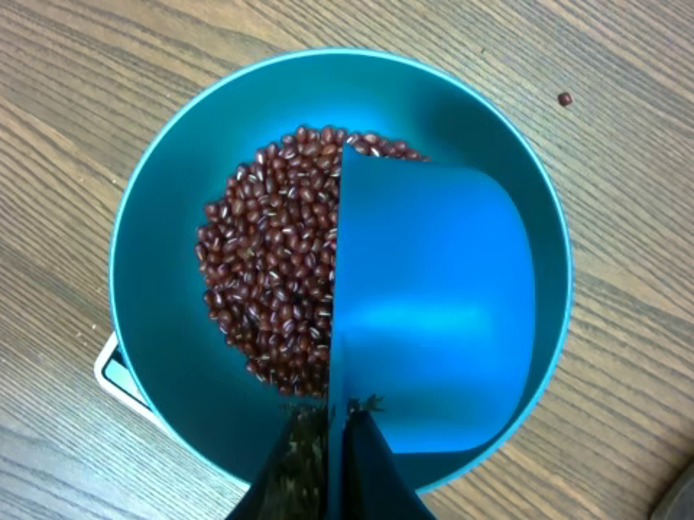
- the surface at (450, 143) depth: 0.20m.
- the surface at (265, 480) z distance from camera: 0.06m.
- camera depth of the surface at (508, 474): 0.28m.
- range the surface at (450, 143) to the surface at (265, 480): 0.17m.
